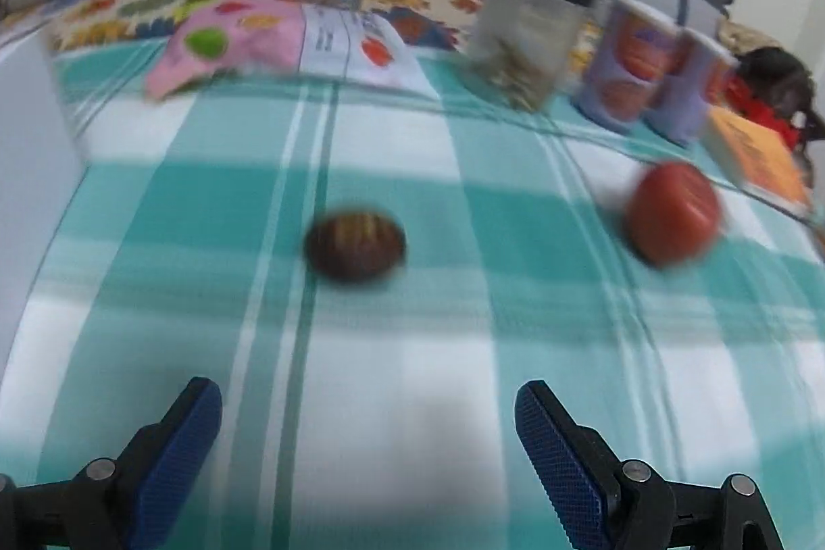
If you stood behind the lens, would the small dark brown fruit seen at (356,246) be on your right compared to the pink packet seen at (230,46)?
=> yes
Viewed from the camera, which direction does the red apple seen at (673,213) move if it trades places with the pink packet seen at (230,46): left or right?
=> left
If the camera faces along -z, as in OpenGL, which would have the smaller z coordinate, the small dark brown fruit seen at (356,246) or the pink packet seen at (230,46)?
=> the pink packet
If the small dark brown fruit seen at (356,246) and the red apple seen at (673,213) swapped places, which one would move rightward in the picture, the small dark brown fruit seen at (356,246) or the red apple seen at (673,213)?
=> the small dark brown fruit
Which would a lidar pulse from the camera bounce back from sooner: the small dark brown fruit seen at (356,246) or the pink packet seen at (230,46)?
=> the small dark brown fruit
